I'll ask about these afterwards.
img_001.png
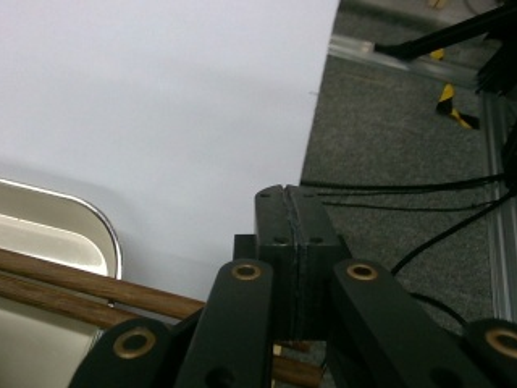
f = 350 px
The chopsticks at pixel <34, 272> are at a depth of 112 mm.
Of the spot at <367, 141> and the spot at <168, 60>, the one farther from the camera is the spot at <367, 141>.
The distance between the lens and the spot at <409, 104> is 1042 mm.
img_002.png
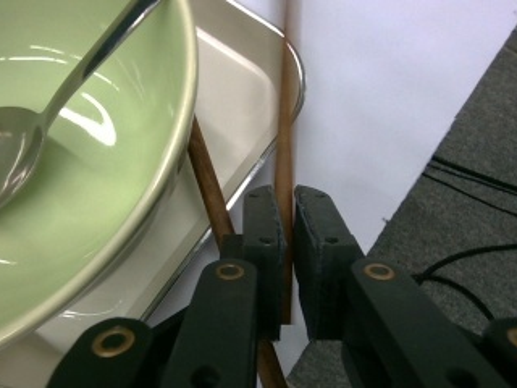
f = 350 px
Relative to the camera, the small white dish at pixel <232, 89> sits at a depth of 144 mm.
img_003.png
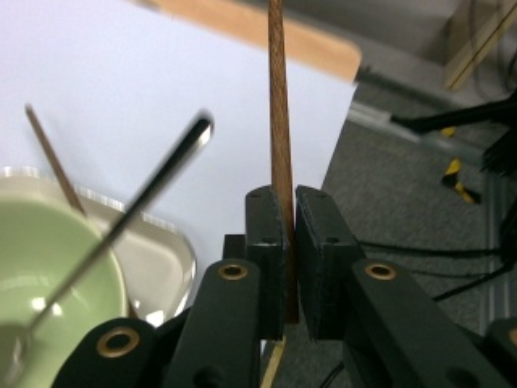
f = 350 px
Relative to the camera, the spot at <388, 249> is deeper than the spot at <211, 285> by 911 mm.
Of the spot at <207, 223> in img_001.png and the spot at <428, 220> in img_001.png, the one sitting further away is the spot at <428, 220> in img_001.png.
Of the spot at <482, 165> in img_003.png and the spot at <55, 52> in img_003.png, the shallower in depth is the spot at <55, 52> in img_003.png.
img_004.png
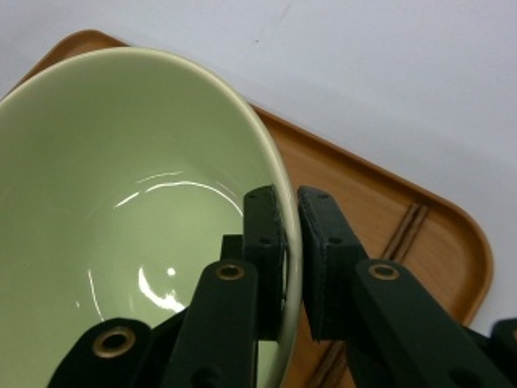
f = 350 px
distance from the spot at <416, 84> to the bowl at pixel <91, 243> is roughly 214 mm
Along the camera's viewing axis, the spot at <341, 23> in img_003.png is 1525 mm out.
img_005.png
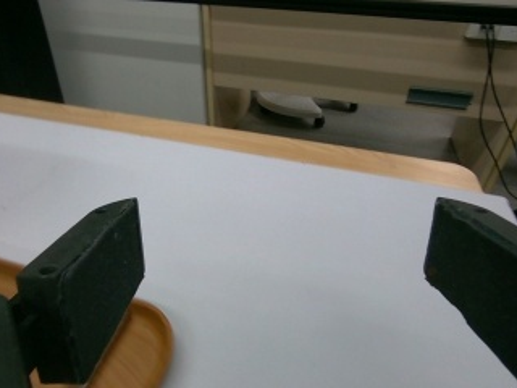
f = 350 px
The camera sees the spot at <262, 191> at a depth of 338 mm.
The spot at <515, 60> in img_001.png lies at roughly 990 mm from the camera.
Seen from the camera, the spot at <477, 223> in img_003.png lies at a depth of 1067 mm.
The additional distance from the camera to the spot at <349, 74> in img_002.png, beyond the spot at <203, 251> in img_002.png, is 24 mm.
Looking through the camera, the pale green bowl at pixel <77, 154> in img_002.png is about 123 mm away.
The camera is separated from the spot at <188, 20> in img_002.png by 76 mm.
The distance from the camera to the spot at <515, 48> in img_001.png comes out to 977 mm.
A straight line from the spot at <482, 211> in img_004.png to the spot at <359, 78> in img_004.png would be 116 mm long.
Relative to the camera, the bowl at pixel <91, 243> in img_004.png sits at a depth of 150 mm.
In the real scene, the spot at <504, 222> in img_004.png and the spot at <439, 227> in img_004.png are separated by 33 mm, point to point.
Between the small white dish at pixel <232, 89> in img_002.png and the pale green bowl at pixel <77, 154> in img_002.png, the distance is 64 mm.
